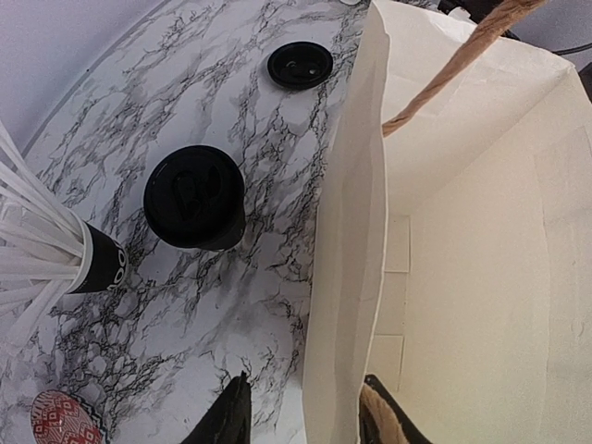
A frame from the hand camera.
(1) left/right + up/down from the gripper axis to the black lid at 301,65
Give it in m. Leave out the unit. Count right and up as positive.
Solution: -0.003, 0.130
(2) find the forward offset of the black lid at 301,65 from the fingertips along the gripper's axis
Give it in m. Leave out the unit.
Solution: 0.398
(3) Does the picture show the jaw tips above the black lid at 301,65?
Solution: no
